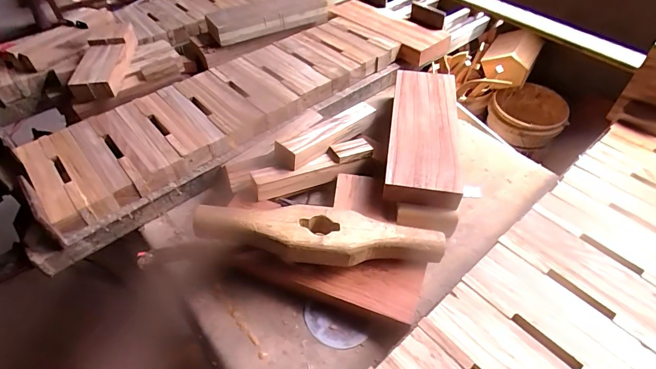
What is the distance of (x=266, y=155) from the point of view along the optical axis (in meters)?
0.778

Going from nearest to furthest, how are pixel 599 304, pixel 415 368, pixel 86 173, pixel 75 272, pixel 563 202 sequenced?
pixel 415 368 < pixel 599 304 < pixel 563 202 < pixel 86 173 < pixel 75 272

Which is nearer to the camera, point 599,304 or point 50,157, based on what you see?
point 599,304

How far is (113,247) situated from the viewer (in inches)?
60.00

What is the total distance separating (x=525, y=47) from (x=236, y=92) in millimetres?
1230

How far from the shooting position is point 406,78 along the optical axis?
2.916 feet

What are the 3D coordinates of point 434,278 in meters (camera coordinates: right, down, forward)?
(0.185, 0.163, 0.653)

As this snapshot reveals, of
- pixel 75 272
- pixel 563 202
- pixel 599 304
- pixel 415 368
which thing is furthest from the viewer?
pixel 75 272

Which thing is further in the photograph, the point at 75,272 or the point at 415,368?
the point at 75,272

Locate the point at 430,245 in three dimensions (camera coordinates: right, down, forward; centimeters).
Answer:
(16.2, 9.7, 59.8)

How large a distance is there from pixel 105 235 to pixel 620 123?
1032 mm

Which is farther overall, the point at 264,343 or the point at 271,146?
the point at 271,146

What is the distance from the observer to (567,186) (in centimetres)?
66.3

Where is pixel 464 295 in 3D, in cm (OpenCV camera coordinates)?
(19.5, 15.8, 53.7)

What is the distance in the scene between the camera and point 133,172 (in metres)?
0.716

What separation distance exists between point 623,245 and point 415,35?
0.717m

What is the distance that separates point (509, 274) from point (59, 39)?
1.169 metres

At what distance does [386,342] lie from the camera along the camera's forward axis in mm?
578

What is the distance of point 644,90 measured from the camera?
0.749 meters

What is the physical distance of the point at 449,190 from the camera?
0.653 metres

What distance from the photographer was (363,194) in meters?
0.748

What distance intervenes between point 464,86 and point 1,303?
2.013 metres

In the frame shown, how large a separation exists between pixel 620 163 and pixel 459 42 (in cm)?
61.0
